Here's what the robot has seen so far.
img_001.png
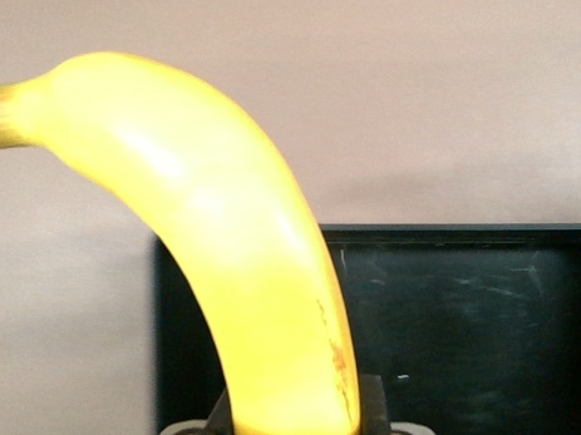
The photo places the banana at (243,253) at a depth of 11.9 cm.
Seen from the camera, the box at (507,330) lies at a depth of 36.0 cm.
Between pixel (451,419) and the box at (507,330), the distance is 8.2 cm.
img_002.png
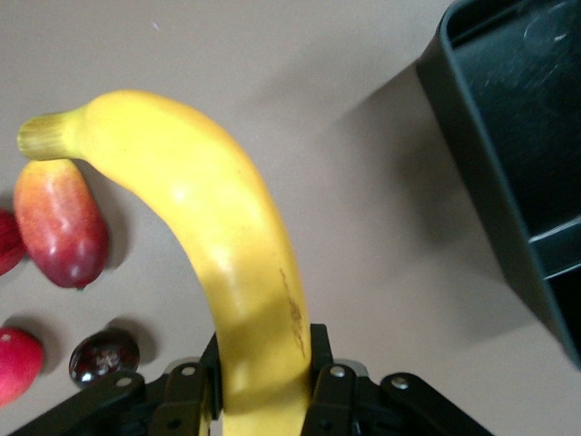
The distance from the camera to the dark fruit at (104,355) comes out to 32.8 cm.
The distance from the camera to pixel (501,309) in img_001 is 36.2 cm.
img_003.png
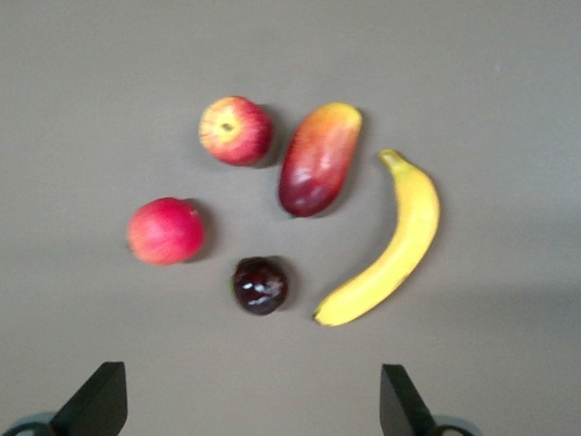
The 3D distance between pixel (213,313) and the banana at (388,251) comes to 21.9 cm.
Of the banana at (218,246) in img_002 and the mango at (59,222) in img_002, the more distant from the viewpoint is the mango.
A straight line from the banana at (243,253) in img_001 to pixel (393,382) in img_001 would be 29.3 cm long.
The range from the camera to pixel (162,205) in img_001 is 12.2 cm.
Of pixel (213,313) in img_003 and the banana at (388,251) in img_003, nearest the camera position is the banana at (388,251) in img_003.
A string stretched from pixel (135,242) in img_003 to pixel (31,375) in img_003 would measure 29.7 cm.
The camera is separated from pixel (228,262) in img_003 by 49.8 cm.
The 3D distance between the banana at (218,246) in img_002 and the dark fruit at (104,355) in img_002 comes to 28.4 cm.
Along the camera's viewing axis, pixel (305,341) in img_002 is 12.8 cm out.
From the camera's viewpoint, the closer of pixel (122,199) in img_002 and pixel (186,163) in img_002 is pixel (186,163) in img_002.
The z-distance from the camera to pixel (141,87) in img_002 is 30.5 cm.
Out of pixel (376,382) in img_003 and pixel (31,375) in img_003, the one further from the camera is pixel (31,375) in img_003.
